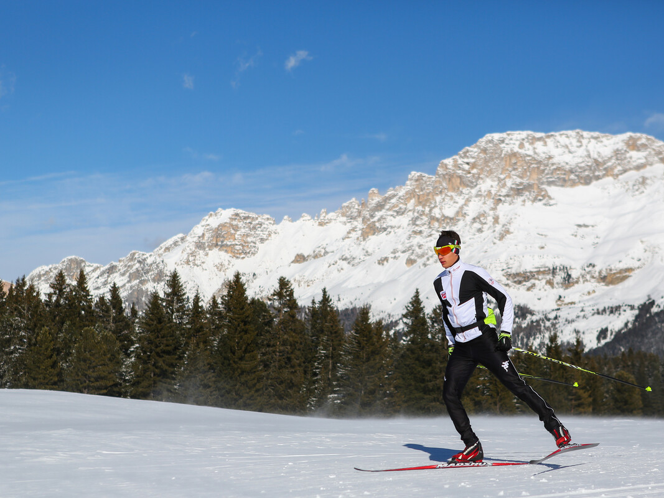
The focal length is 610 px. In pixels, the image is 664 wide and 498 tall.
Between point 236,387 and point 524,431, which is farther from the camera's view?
point 236,387

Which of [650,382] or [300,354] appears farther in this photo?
[650,382]

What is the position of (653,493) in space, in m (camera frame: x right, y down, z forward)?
(2.54, 1.94, 4.79)

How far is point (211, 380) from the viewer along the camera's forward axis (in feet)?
128

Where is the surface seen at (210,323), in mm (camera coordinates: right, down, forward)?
(-9414, 5781, 46992)

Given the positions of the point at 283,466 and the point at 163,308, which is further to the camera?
the point at 163,308

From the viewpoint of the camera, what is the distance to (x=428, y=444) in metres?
9.60

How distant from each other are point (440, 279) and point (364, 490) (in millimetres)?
2812

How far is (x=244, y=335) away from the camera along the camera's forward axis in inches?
1582

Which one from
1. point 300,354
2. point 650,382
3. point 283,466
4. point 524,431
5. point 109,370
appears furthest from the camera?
point 650,382

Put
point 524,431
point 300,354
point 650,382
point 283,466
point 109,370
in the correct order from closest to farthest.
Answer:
point 283,466
point 524,431
point 109,370
point 300,354
point 650,382

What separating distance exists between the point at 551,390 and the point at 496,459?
161 feet

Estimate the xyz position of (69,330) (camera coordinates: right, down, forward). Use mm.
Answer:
(-18926, 5908, 43673)

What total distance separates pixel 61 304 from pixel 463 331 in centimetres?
5066

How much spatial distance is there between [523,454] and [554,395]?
48.9 m

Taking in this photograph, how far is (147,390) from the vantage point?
39874mm

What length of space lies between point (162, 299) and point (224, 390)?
8363mm

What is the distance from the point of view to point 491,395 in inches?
1807

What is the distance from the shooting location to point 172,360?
133ft

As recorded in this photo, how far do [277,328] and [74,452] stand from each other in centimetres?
3680

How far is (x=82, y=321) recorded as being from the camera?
48301 millimetres

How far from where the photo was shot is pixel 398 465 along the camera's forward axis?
697 cm

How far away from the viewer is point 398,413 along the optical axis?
41673 millimetres
